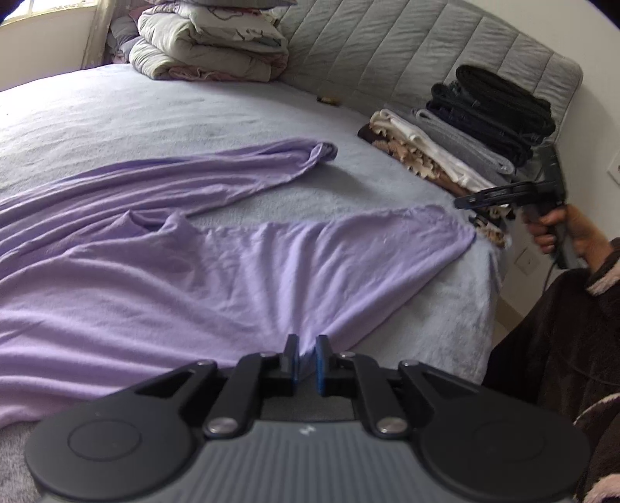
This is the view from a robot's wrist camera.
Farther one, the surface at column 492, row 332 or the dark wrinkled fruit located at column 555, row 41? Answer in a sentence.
I can't answer that: there isn't a dark wrinkled fruit in the photo.

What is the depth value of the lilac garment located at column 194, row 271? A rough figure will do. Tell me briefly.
Maybe 8 in.

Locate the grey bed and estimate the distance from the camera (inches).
column 194, row 112, 19 in

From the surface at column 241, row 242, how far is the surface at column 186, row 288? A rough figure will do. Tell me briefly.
About 3 in.

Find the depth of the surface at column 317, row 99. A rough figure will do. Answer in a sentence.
That's 36 in.

